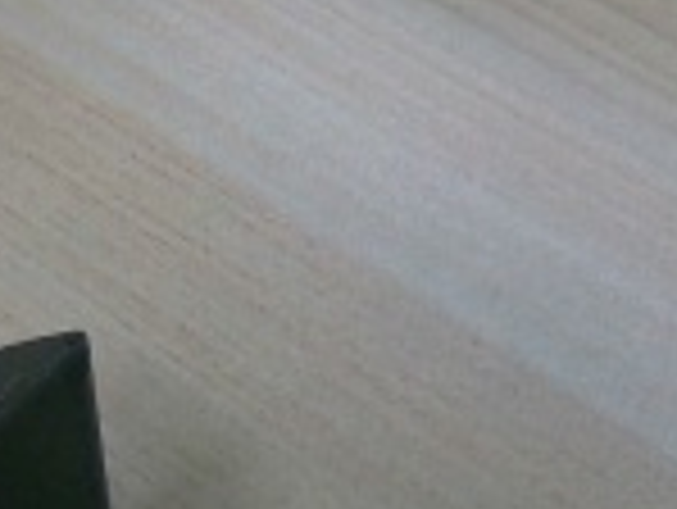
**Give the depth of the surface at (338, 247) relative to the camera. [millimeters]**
114 millimeters

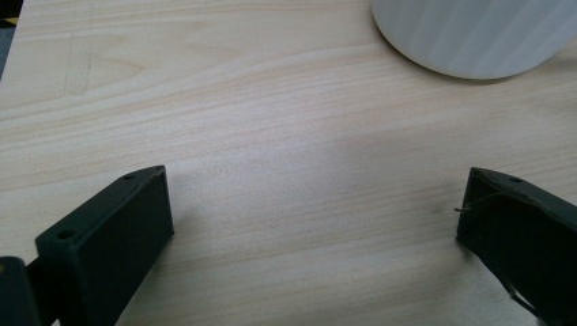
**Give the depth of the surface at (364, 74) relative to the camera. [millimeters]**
127 millimeters

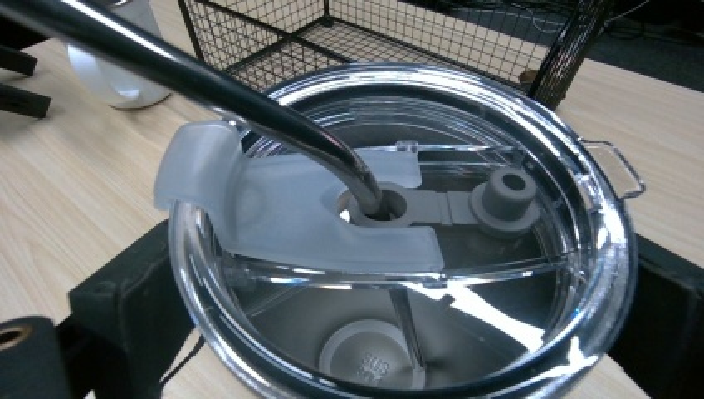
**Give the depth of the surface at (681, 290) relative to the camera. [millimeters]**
60 millimeters

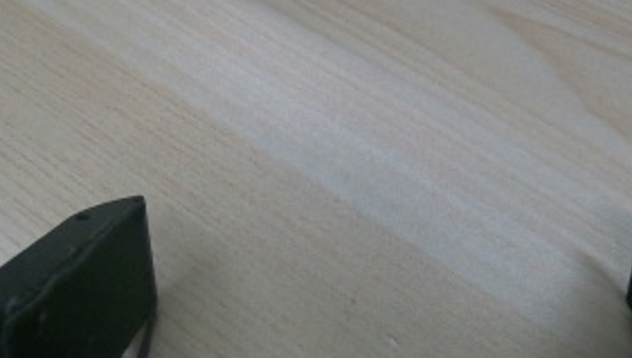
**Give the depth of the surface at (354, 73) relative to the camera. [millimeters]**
122 millimeters

